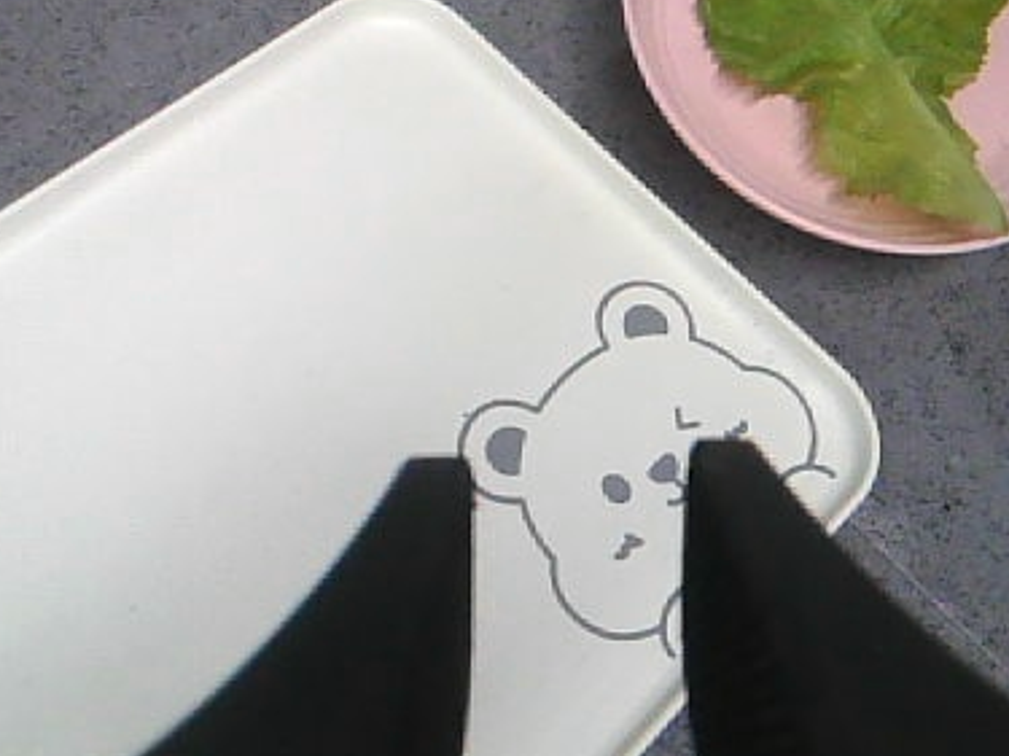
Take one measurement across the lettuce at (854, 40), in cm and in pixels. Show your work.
True size ≈ 11.1 cm
Opposite edges: (709, 42), (986, 39)
Size in pixels = √((986 - 709)² + (42 - 39)²) = 277 px
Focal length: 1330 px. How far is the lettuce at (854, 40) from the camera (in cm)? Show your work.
Distance from the camera = focal length × true size / size in pixels = 1330 × 11.1 / 277 = 53.3 cm
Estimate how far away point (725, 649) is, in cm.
10.0
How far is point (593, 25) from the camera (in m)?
0.531
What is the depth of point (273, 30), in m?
0.502
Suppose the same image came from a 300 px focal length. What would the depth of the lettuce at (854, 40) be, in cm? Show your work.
Distance from the camera = focal length × true size / size in pixels = 300 × 11.1 / 277 = 12.0 cm
